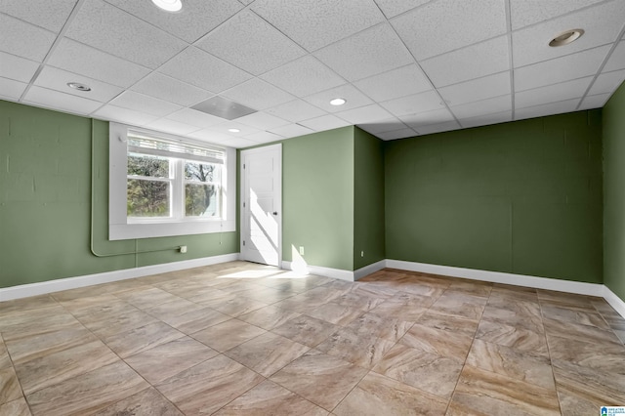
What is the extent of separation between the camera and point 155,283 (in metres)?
4.27

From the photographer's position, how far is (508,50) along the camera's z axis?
7.69 ft

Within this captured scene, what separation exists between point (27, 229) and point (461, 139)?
6640 millimetres

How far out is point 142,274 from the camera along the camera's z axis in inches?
185

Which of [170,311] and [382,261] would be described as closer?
[170,311]

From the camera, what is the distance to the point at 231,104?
3594mm

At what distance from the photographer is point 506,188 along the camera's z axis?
4336 mm

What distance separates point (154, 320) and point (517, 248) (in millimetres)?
5053

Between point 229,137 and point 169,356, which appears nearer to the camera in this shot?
point 169,356

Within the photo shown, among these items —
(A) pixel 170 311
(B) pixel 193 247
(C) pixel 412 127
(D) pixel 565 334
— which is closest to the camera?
(D) pixel 565 334

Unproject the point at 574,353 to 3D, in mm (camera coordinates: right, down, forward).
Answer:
(2141, 1192, 2230)

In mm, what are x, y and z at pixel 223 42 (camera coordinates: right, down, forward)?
(-733, -1358, 2240)

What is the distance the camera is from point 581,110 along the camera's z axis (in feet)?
12.4

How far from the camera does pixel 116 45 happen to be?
2.28 m

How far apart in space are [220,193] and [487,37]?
5.24 m

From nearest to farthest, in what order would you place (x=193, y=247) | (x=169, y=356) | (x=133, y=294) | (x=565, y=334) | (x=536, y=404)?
(x=536, y=404)
(x=169, y=356)
(x=565, y=334)
(x=133, y=294)
(x=193, y=247)

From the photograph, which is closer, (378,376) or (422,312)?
(378,376)

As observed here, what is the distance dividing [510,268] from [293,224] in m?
3.65

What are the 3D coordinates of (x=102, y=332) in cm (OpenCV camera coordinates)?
(-201, 119, 261)

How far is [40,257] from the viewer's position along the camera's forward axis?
147 inches

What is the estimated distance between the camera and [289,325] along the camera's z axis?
2760mm

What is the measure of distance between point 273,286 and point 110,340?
2074 mm

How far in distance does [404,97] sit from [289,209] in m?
2.86
